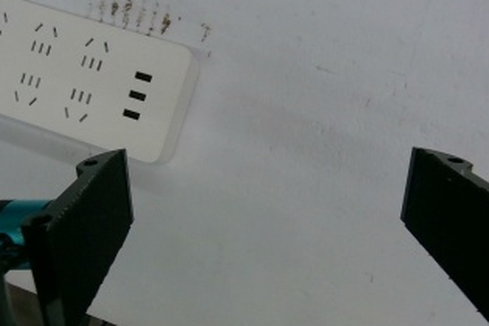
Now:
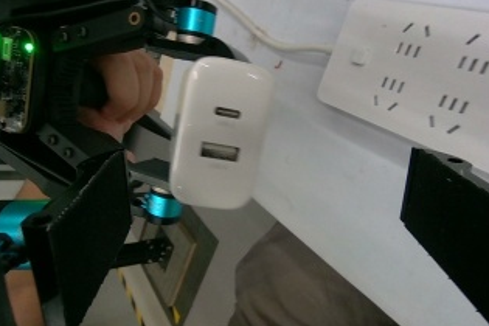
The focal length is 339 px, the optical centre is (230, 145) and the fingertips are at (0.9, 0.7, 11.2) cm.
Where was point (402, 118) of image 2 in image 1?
out of view
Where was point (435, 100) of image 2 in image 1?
[17, 77]
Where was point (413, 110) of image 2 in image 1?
[1, 88]
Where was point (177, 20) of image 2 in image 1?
out of view
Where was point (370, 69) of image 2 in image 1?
out of view
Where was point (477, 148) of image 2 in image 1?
[51, 114]
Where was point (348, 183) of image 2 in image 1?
out of view
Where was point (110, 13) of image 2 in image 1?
out of view
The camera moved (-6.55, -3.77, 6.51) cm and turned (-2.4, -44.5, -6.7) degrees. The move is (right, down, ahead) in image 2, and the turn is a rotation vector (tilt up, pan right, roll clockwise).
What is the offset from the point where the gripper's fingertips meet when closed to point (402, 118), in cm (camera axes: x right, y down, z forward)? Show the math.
In image 1: out of view, so can't triangulate
Depth by eye ~ 23.2 cm
Right of the camera = (x - centre x) * depth / focal length = (402 - 230) * 23.2 / 339 = 11.8 cm
Down from the camera = (y - centre y) * depth / focal length = (118 - 145) * 23.2 / 339 = -1.8 cm
Offset = (right, down, depth) - fingertips = (11.8, -1.8, 23.2) - (0.9, 0.7, 11.2) = (10.9, -2.5, 12.0) cm
Would the fingertips close on that exact spot? no
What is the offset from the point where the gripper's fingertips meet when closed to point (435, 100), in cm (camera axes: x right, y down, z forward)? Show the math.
In image 1: (17, 77)
Lens distortion: small
With the camera's turn undone = (17, 77) rotated by (2.4, 44.5, 6.7) degrees = (312, 64)
Shift in x = 312 - 435 = -123 px
Pixels from centre = 312 - 230 = 82 px
Depth = (focal length * move right - pixels from centre * move ahead) / shift = (339 * (-6.55) - 82 * 6.51) / (-123) = (-2220.45 - 533.82) / (-123) = -2754.27 / (-123) = 22.4 cm
Right of the camera ~ 13.7 cm
Down from the camera ~ -3.0 cm
Offset = (right, down, depth) - fingertips = (13.7, -3.0, 22.4) - (0.9, 0.7, 11.2) = (12.8, -3.7, 11.2) cm
Would the fingertips close on that exact spot? no
